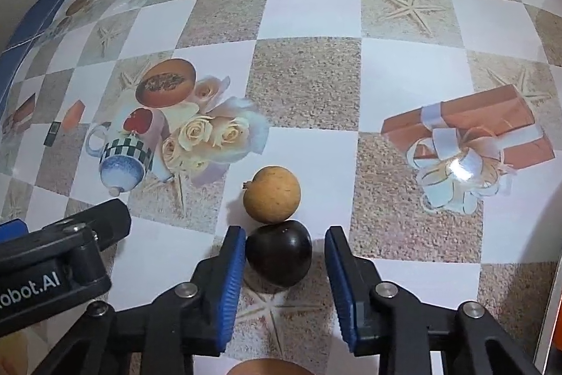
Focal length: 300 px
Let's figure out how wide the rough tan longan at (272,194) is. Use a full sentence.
Width-wise, the rough tan longan at (272,194) comes in at 2.6 cm.
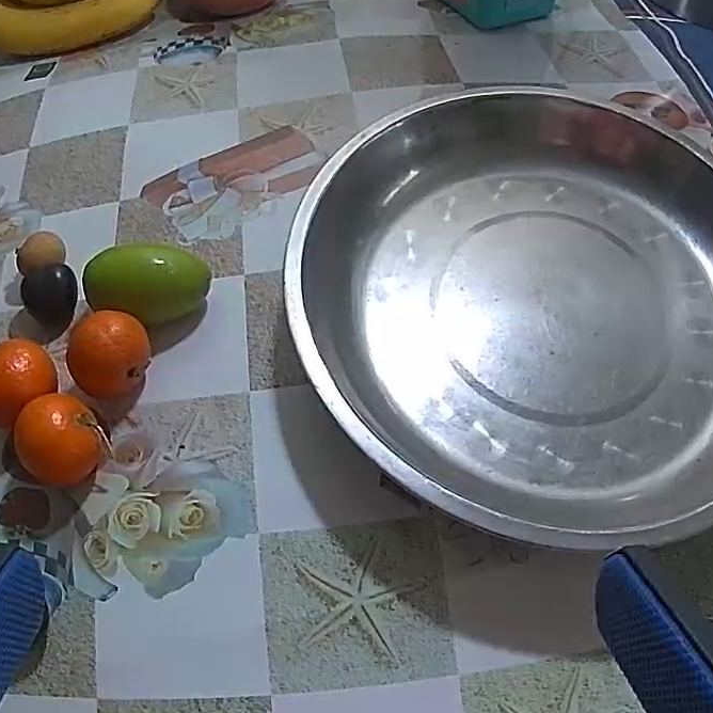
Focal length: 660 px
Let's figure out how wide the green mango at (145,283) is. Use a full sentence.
Width-wise, the green mango at (145,283) comes in at 3.8 cm.
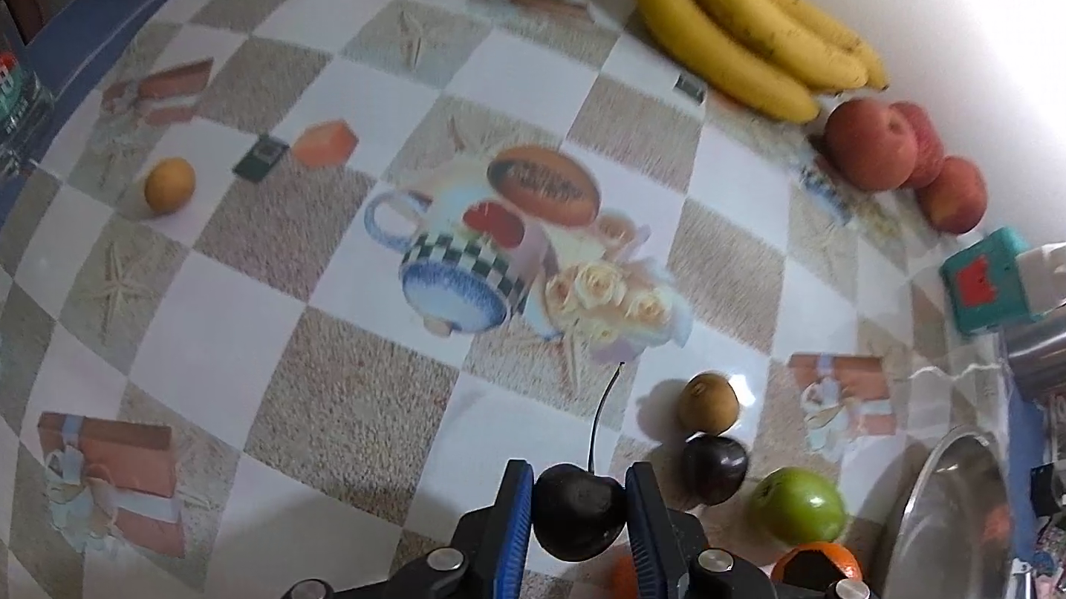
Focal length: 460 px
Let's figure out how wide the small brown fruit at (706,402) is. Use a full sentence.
Width-wise, the small brown fruit at (706,402) comes in at 2.7 cm.
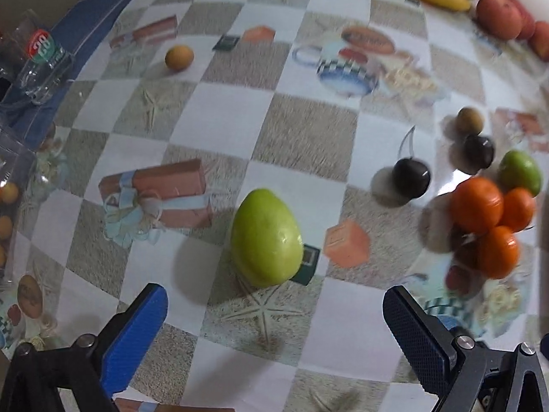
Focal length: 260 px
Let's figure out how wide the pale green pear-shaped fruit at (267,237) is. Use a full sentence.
Width-wise, the pale green pear-shaped fruit at (267,237) comes in at 3.8 cm.
